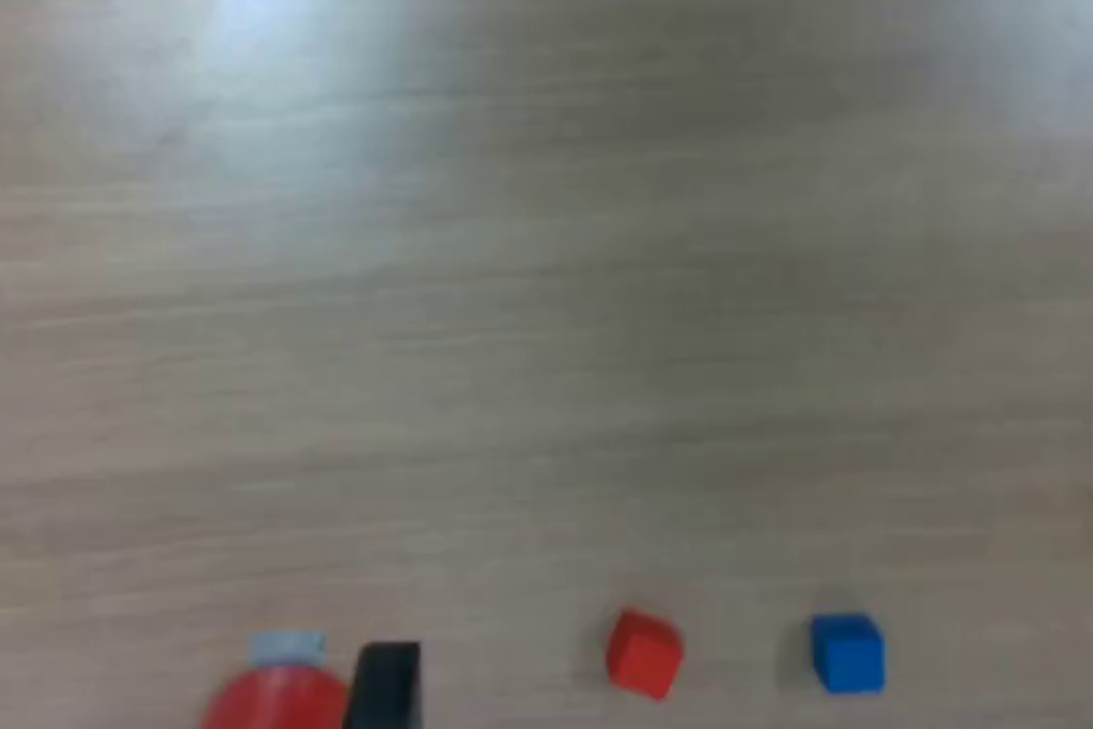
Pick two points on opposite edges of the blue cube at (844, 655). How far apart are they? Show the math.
True size ≈ 3.0 cm
Endpoints: (812, 655), (883, 655)
Apparent size = 883 − 812 = 71 px
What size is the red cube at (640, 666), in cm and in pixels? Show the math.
True size ≈ 3.2 cm
Endpoints: (632, 691), (656, 620)
Apparent size = √((656 − 632)² + (691 − 620)²) = 75 px
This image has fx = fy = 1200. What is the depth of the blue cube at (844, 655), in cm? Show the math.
Distance = focal length × true size ÷ apparent size = 1200 × 3.0 ÷ 71 = 50.7 cm
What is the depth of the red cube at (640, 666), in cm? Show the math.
Distance = focal length × true size ÷ apparent size = 1200 × 3.2 ÷ 75 = 51.2 cm
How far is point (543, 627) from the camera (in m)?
0.549
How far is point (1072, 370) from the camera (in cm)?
54.0
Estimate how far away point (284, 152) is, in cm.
51.4
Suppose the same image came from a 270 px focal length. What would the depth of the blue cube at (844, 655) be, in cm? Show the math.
Distance = focal length × true size ÷ apparent size = 270 × 3.0 ÷ 71 = 11.4 cm
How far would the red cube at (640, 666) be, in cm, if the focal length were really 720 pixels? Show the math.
Distance = focal length × true size ÷ apparent size = 720 × 3.2 ÷ 75 = 30.7 cm
